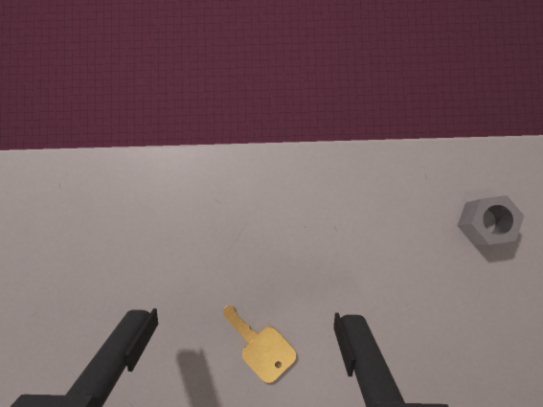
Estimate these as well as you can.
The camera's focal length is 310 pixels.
By how much, and which way, is the nut seen at x=502, y=216 off to the side of the gripper? right: 15 centimetres
I'd like the distance from the camera to the key seen at x=262, y=348. 18 centimetres
Is the closest approach of the TCP's axis to the key seen at x=262, y=348 within 1.8 centimetres? True or false? false
Q: fingertip offset to the spot at pixel x=88, y=361 in gripper frame? left: 9 centimetres, down: 4 centimetres, forward: 2 centimetres
How much more forward travel do the fingers need to be level with the nut seen at x=502, y=216? 5 centimetres
Does pointing the jaws straight at the nut seen at x=502, y=216 require an upward or a downward shift in the gripper camera image? up
